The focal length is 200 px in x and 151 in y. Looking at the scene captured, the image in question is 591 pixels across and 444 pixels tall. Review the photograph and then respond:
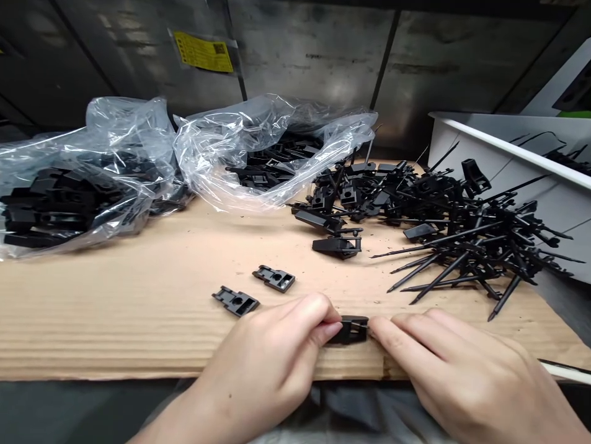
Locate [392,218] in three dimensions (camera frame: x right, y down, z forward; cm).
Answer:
(13.0, -0.6, 25.1)

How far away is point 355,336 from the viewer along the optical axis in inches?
5.99

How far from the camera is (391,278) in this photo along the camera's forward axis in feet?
0.624

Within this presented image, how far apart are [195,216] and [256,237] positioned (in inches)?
3.77

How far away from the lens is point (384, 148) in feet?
1.582

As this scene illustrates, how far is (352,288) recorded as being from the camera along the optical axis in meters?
0.184

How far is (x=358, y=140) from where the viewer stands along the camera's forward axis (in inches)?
9.99

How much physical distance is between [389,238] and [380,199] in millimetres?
68

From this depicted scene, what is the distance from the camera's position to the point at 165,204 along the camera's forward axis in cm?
27.6

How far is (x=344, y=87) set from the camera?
47.2cm

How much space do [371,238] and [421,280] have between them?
0.077 meters

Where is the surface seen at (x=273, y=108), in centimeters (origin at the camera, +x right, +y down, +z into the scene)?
(-3.3, -23.6, 31.4)

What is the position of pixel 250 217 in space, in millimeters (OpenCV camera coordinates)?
(-58, -8, 270)

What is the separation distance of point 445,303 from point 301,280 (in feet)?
0.448

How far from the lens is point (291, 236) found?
242mm

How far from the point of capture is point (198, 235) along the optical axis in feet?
0.817

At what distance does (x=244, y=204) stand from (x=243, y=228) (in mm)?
48
